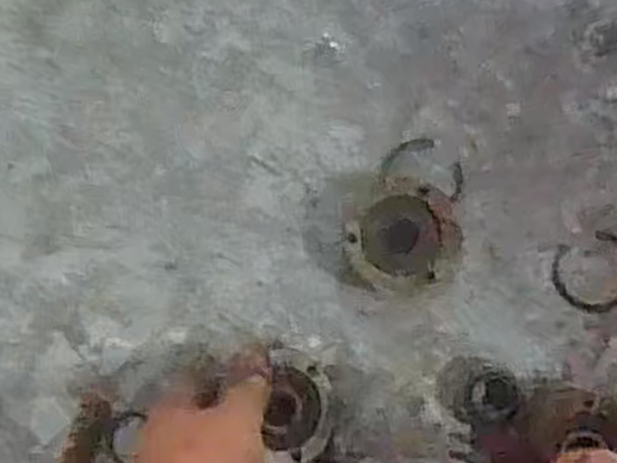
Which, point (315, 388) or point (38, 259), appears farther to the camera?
point (38, 259)

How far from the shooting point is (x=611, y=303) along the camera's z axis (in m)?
0.506

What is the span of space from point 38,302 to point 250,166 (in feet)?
0.515

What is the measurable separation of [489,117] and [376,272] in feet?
0.397

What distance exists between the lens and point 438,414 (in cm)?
50.5

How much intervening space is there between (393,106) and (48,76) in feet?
0.732

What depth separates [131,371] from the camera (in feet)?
1.703

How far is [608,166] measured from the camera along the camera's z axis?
1.695 feet

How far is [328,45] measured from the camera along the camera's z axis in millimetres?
539

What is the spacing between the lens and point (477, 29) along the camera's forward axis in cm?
52.9

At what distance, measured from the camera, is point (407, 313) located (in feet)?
1.682

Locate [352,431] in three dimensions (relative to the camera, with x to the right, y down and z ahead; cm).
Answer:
(2.6, 11.9, 51.0)

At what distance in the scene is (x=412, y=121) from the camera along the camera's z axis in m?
0.527

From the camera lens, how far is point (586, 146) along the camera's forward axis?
518 mm

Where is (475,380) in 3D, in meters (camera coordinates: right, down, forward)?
(0.097, 0.086, 0.497)

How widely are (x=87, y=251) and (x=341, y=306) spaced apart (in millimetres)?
163

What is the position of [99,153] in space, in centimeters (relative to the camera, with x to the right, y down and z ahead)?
(-13.3, -5.0, 54.3)

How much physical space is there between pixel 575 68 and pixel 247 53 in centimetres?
20.3

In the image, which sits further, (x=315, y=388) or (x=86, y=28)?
(x=86, y=28)

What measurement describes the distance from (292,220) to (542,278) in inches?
6.06
